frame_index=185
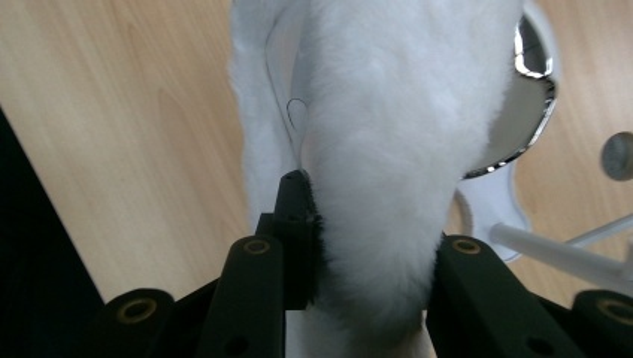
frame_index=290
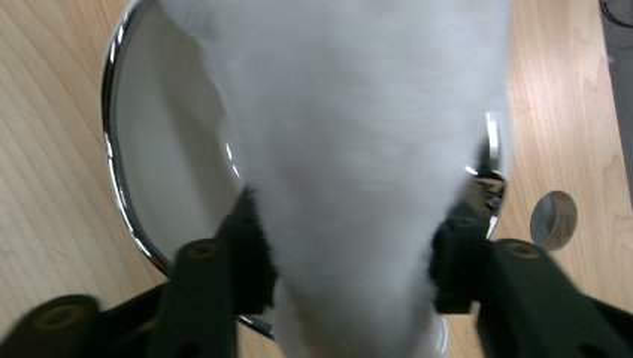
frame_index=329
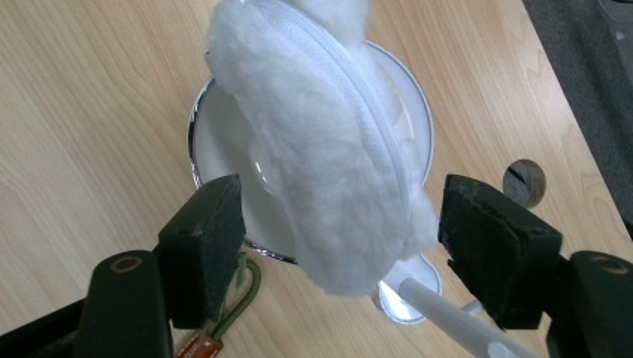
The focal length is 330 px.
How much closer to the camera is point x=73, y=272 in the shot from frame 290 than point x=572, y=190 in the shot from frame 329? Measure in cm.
15.8 cm
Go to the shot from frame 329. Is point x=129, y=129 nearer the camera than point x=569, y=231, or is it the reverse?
point x=129, y=129
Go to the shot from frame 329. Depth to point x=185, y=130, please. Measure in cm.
about 25.5 cm
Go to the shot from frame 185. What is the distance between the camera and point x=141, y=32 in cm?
about 27.4 cm
